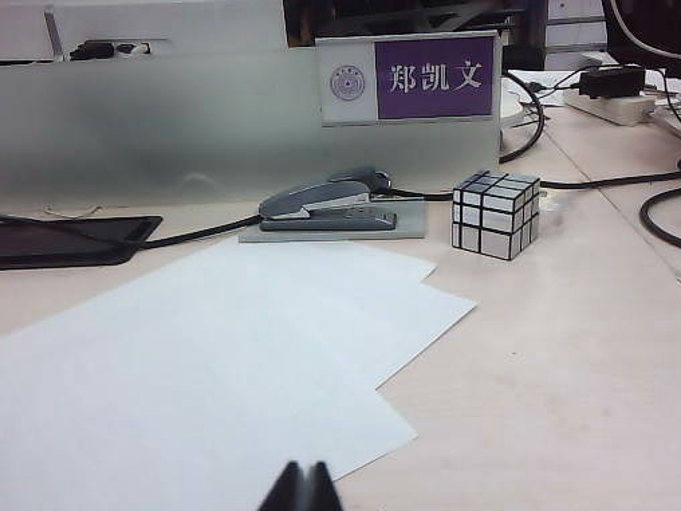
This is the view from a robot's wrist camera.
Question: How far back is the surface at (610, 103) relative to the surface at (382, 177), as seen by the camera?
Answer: roughly 8.3 inches

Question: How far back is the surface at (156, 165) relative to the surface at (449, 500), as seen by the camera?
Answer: roughly 15.2 inches

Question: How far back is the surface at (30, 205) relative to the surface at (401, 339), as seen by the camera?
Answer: roughly 11.7 inches

